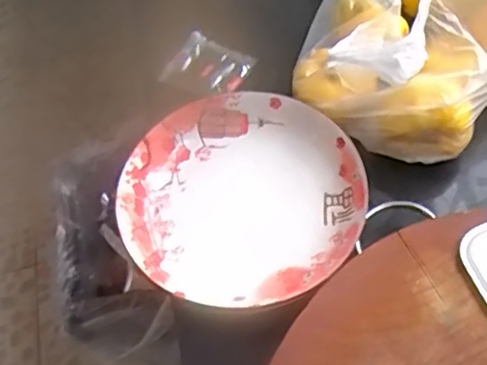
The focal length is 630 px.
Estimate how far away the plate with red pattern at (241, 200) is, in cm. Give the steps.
Endpoints: (115, 200), (368, 200)
Actual span ≈ 21.5 cm
Apparent span = 368 - 115 = 253 px
Depth = focal length * actual span / apparent span = 630 * 21.5 / 253 = 53.5 cm
